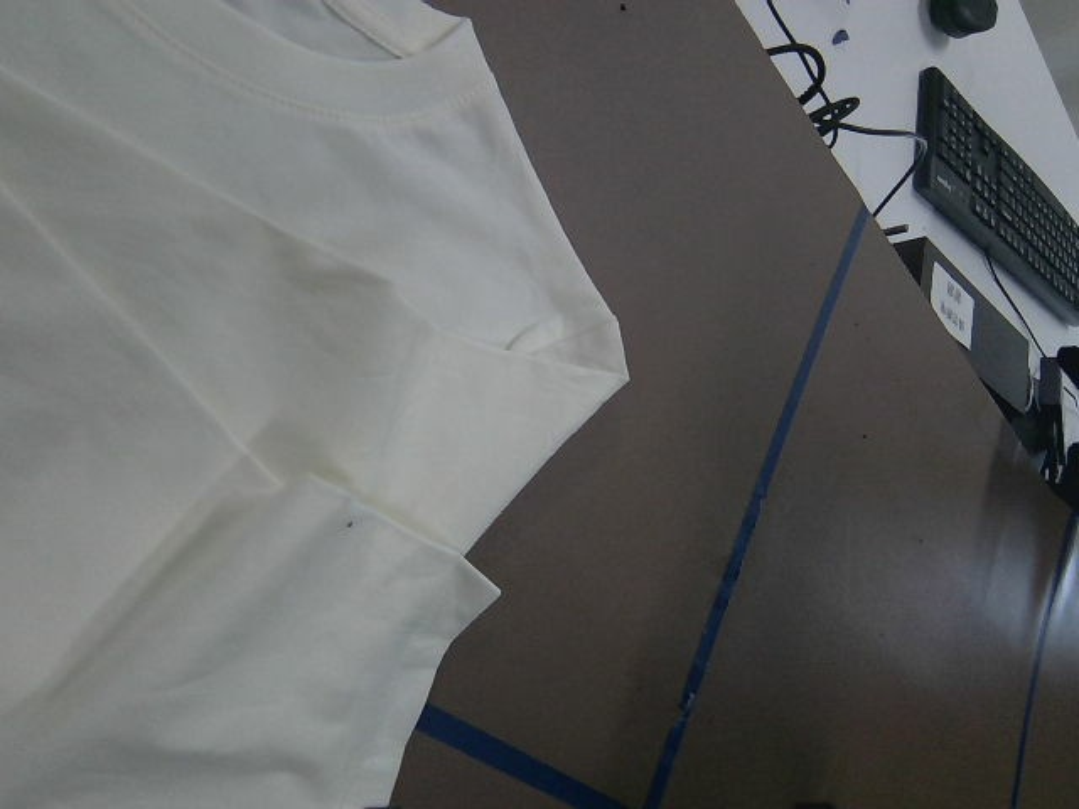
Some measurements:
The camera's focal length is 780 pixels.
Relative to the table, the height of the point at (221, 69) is 0 mm.
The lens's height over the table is 257 mm.
